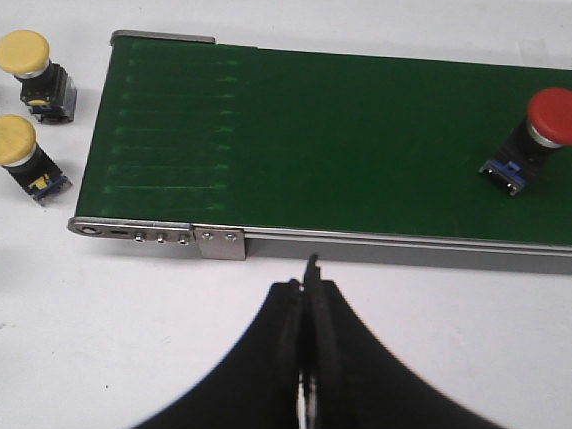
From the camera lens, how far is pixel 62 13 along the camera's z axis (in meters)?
0.469

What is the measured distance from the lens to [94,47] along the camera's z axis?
1.501 feet

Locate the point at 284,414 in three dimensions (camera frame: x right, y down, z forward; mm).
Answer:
(0, 30, 75)

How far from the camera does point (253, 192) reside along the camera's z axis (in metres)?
0.337

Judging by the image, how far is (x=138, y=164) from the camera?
13.44 inches

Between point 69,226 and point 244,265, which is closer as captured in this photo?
point 69,226

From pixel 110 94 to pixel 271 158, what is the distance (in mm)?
128

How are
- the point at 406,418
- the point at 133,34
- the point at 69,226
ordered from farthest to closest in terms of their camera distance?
the point at 133,34, the point at 69,226, the point at 406,418

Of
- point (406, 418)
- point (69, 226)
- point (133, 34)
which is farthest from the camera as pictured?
point (133, 34)

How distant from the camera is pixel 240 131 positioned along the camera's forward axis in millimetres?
355

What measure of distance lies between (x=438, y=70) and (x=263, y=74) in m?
0.138

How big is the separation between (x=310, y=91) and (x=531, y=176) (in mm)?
168

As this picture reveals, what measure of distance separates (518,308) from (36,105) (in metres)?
0.415

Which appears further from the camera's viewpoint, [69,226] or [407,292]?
[407,292]

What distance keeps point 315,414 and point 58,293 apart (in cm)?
33.5

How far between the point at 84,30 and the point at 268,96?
0.217 m

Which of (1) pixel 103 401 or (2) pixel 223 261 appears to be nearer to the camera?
(1) pixel 103 401

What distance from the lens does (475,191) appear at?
13.57 inches

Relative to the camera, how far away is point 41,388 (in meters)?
0.352

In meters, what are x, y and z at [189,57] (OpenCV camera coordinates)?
(-0.074, -0.120, 0.375)

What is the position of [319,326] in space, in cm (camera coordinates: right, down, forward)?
(0.6, 2.1, 9.4)

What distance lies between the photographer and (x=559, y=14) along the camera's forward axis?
19.86 inches

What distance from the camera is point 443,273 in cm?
39.6
